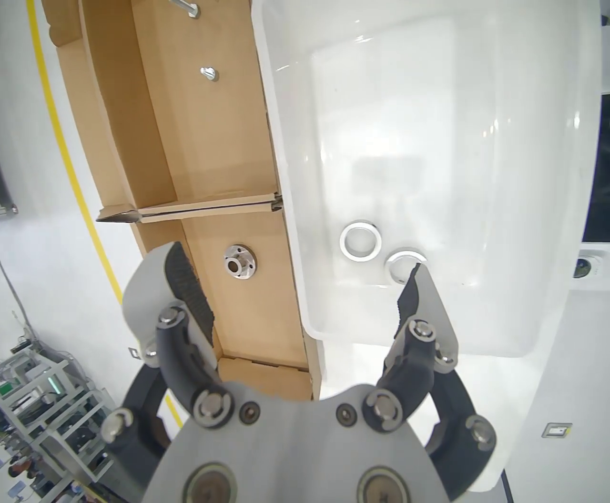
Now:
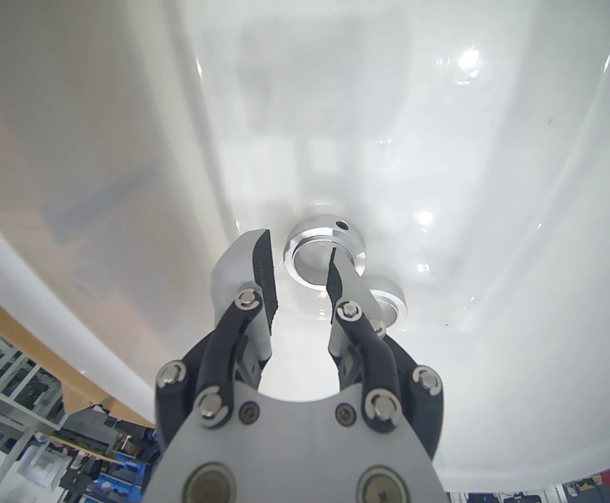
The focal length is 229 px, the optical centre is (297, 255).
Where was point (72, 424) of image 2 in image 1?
[108, 479]
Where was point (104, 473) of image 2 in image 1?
out of view
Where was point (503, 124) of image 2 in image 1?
[454, 159]
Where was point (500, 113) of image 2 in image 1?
[451, 154]
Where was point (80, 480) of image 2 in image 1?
out of view
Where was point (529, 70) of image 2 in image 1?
[459, 135]
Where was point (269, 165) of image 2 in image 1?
[347, 188]
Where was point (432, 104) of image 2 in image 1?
[419, 156]
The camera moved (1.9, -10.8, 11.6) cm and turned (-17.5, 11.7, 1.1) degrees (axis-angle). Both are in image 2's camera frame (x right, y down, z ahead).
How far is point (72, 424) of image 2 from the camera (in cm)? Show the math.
Same point in image 1: (108, 479)
Lens distortion: too large to triangulate
Depth by eye: about 266.0 cm
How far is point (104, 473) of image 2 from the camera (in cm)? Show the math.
Same point in image 1: out of view, so can't triangulate
Depth by eye: about 303.1 cm
